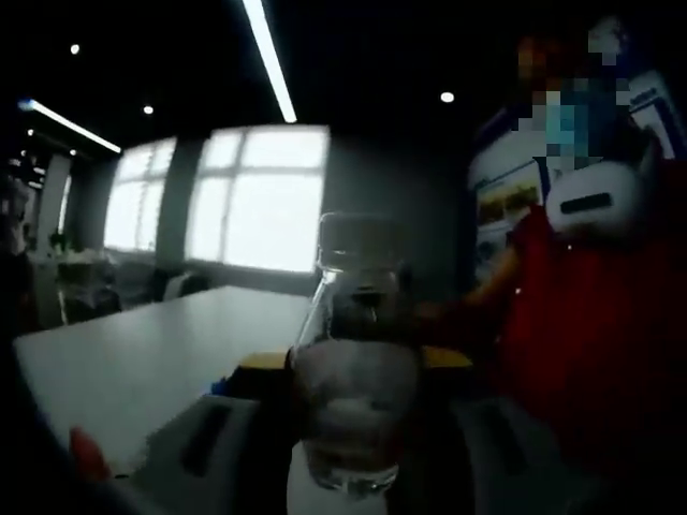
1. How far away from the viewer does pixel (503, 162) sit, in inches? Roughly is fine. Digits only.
63
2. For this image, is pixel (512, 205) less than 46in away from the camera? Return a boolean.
False
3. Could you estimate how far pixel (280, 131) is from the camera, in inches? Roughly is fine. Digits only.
97
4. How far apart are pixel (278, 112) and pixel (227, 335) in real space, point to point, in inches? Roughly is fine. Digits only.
108
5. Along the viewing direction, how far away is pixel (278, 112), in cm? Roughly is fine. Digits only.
245
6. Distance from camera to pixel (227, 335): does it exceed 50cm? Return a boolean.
True
